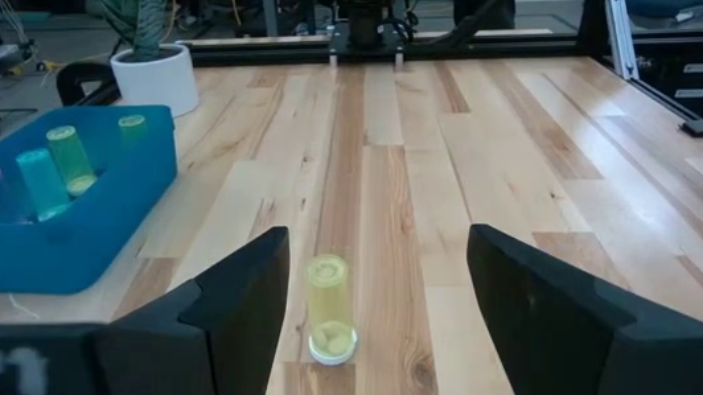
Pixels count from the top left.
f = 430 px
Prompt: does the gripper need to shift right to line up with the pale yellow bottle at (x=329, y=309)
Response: no

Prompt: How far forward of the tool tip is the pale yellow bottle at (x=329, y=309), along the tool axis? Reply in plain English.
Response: The pale yellow bottle at (x=329, y=309) lies ahead of the gripper tips, along the gripper axis, by 9.0 cm.

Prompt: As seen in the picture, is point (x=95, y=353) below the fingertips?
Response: Yes.

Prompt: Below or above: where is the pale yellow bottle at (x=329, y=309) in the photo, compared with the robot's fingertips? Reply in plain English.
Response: In the photo, the pale yellow bottle at (x=329, y=309) is below the robot's fingertips.

